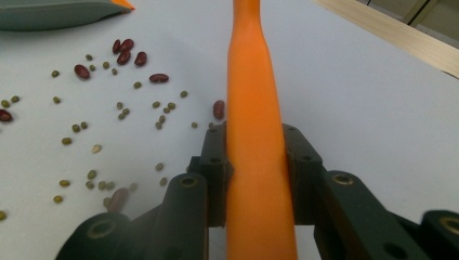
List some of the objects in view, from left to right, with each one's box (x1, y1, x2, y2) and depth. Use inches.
red kidney bean: [75, 64, 90, 79], 7.2 in
green mung bean: [87, 170, 97, 180], 5.5 in
red kidney bean: [107, 187, 129, 212], 5.4 in
red kidney bean: [113, 39, 121, 54], 7.9 in
red kidney bean: [117, 50, 131, 65], 7.8 in
red kidney bean: [120, 39, 134, 52], 8.1 in
red kidney bean: [134, 52, 147, 66], 7.8 in
red kidney bean: [149, 74, 169, 83], 7.3 in
red kidney bean: [213, 100, 225, 120], 7.0 in

